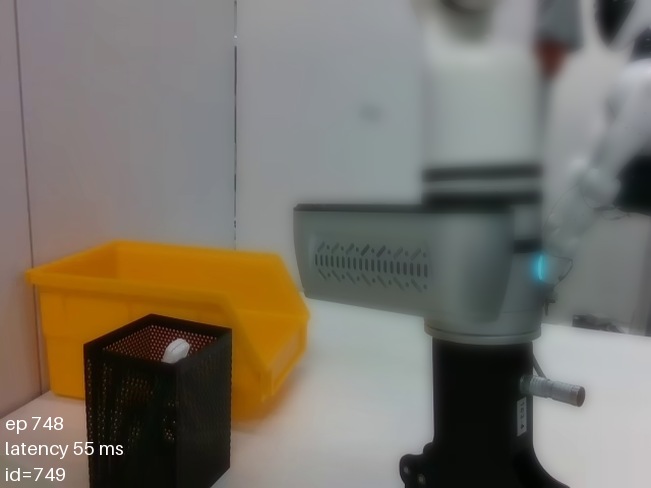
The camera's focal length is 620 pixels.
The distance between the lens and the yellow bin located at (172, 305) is 50.8 cm.
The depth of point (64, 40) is 56.7 cm.
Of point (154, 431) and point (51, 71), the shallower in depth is point (154, 431).
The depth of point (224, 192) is 89.3 cm.
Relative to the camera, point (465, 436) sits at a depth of 32.5 cm.
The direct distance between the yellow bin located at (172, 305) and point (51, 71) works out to 24.0 cm.
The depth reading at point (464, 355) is 31.7 cm.
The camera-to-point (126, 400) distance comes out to 40.0 cm.
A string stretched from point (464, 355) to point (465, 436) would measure 4.5 cm.
